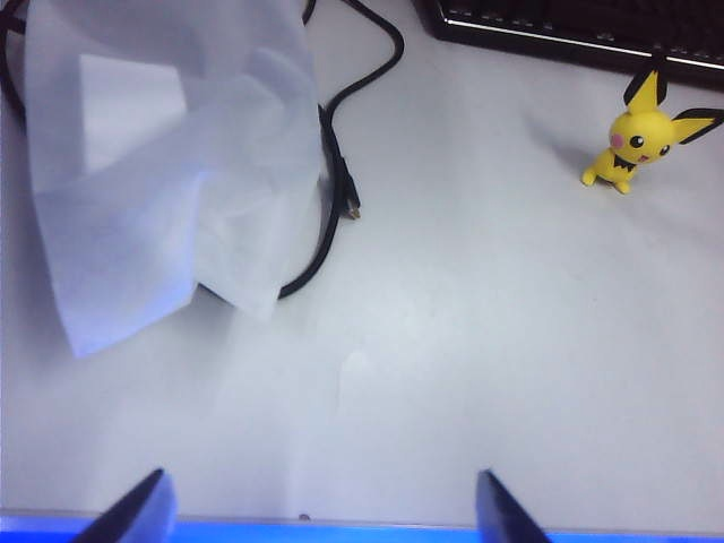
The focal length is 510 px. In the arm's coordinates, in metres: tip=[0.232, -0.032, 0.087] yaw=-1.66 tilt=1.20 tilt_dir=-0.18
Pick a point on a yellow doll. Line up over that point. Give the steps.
Yellow doll: pixel (641, 136)
Spot straight below the gripper: below the picture
Offset right in the picture ≈ 0.162 m
Offset up in the picture ≈ 0.202 m
Picture right, in the arm's axes = (cos(yaw), sin(yaw)) = (cos(-1.66), sin(-1.66)) = (-0.089, -0.996)
Picture up, in the arm's axes = (-sin(yaw), cos(yaw)) = (0.996, -0.089)
Move = offset right × picture right + offset up × picture up = 0.162 × (-0.089, -0.996) + 0.202 × (0.996, -0.089) = (0.187, -0.179) m
Target = tip + move = (0.232, -0.032) + (0.187, -0.179) = (0.419, -0.211) m
Length of the move = √(0.187² + (-0.179)²) = 0.259 m
Lined up before moving (within 0.02 m)? 0.259 ≥ 0.02, so no
